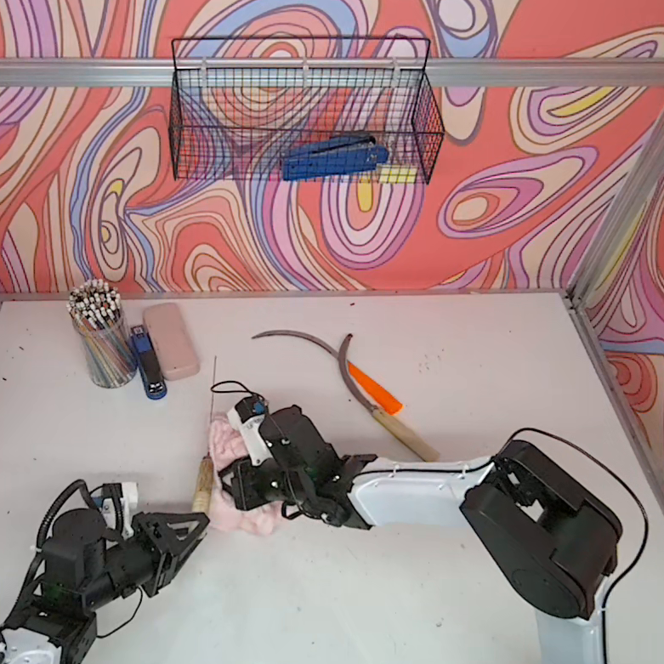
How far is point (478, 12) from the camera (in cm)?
87.8
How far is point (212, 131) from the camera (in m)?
1.020
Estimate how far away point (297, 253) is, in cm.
119.8
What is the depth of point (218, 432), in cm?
93.6
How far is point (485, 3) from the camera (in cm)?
87.1
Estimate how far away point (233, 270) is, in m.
1.230
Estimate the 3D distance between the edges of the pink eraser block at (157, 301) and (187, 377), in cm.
18.4
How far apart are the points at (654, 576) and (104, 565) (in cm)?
77.3
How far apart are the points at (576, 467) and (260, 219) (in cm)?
74.1
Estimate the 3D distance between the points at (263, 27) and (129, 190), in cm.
35.6
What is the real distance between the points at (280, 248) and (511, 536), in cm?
78.5
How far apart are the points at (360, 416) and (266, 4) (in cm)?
64.2
